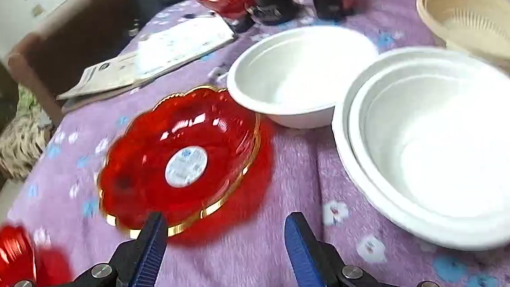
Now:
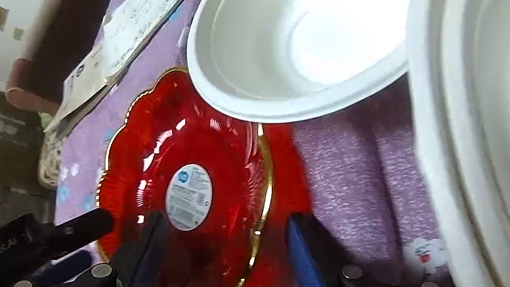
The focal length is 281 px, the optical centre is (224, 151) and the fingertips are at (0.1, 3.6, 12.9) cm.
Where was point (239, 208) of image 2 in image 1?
[222, 176]
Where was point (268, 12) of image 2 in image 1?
[278, 74]
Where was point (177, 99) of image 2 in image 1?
[201, 105]
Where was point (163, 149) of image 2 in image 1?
[175, 134]
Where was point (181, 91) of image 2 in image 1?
[206, 100]
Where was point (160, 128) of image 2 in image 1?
[178, 120]
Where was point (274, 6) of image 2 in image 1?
[283, 72]
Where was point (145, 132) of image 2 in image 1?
[165, 120]
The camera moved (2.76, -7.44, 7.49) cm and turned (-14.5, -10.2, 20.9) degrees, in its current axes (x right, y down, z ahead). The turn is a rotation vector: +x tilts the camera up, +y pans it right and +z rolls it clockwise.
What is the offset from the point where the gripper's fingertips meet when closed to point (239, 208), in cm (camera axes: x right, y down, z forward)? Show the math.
In image 1: (222, 176)
Lens distortion: small
Without the rotation = (222, 176) rotated by (14.5, 10.2, -20.9) degrees = (268, 95)
Disparity in y = 95 - 208 = -113 px
Pixels from centre = 95 - 151 = -56 px
Depth = (focal length * move down - pixels from centre * move ahead) / disparity = (281 * (-7.44) - (-56) * 7.49) / (-113) = (-2090.64 - (-419.44)) / (-113) = -1671.2 / (-113) = 14.8 cm
Right of the camera = (x - centre x) * depth / focal length = (239 - 224) * 14.8 / 281 = 0.8 cm
Down from the camera = (y - centre y) * depth / focal length = (208 - 151) * 14.8 / 281 = 3.0 cm
Offset = (right, down, depth) - fingertips = (0.8, 3.0, 14.8) - (0.1, 3.6, 12.9) = (0.7, -0.6, 1.9) cm
Would closing now pinch that exact spot? no
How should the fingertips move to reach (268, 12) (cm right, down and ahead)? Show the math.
In image 1: (278, 74)
Lens distortion: too large to triangulate
Depth by eye: about 14.6 cm
Right of the camera: about 2.5 cm
Down from the camera: about -8.1 cm
Offset = (right, down, depth) - fingertips = (2.5, -8.1, 14.6) - (0.1, 3.6, 12.9) = (2.4, -11.7, 1.7) cm
Would closing now pinch that exact spot? no
